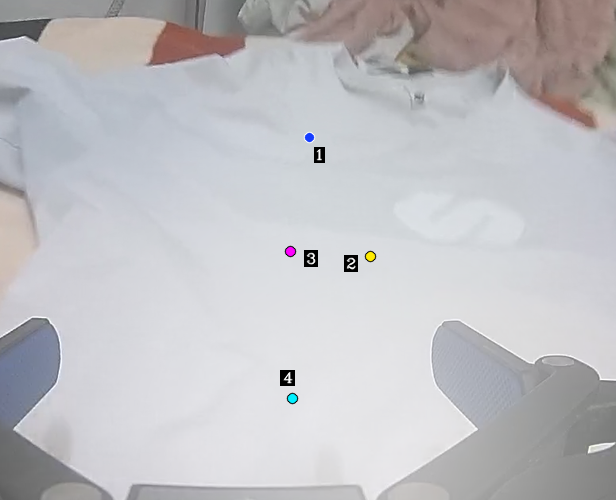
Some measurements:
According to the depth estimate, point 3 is 36 cm from the camera.
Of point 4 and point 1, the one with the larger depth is point 1.
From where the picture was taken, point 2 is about 37 cm away.
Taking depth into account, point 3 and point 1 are 14 cm apart.
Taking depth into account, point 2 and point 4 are 13 cm apart.
